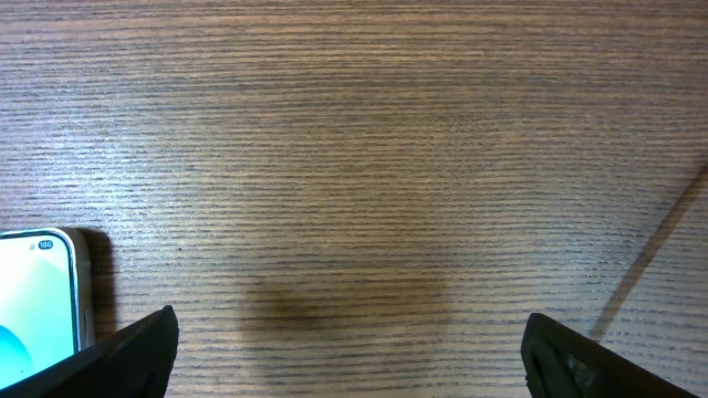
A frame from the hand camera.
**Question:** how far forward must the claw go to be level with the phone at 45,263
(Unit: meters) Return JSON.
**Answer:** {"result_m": 0.020}

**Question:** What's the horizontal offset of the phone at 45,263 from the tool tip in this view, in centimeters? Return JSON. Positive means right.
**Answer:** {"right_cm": -9.5}

